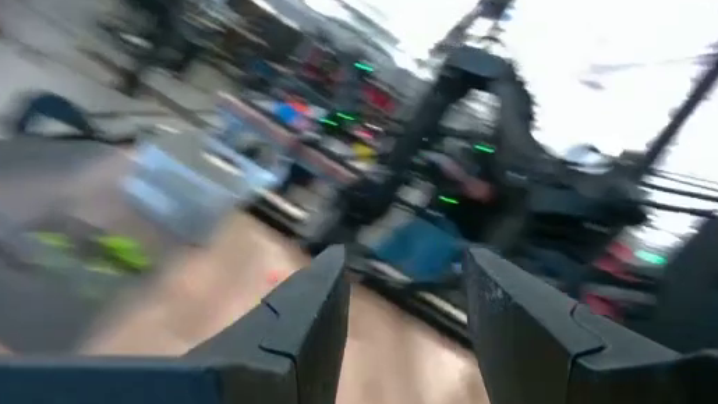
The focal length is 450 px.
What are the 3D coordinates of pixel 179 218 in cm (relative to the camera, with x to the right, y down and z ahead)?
(-21.8, 1.9, 55.3)

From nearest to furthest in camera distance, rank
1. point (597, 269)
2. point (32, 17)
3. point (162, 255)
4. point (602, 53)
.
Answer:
point (597, 269), point (162, 255), point (602, 53), point (32, 17)

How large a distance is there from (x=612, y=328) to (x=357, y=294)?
66.9 cm

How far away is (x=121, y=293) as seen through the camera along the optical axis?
40.8 centimetres

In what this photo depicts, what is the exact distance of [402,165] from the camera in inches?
29.16

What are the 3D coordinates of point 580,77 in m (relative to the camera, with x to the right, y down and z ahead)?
(1.779, -1.001, 3.539)

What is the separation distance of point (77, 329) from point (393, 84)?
431.8 cm

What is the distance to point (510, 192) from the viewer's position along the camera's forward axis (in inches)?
20.20

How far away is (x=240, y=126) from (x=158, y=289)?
148.3 centimetres

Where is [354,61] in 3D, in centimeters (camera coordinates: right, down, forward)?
(-4.0, -140.1, 448.2)

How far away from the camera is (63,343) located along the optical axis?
1.066 ft

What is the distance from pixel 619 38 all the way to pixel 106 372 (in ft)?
13.739

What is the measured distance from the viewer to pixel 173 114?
422.9cm

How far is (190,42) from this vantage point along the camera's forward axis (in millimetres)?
4813

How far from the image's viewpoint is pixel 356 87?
4.477m

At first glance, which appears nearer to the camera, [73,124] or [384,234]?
[73,124]

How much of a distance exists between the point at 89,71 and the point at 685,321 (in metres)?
4.503

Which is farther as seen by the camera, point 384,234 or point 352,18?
point 352,18

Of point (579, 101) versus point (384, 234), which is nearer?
point (384, 234)

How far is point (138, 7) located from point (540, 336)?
18.567 ft

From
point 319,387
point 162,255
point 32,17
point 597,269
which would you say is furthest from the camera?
point 32,17

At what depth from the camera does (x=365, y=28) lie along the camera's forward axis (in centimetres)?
443.4

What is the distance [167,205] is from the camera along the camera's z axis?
54.9 centimetres
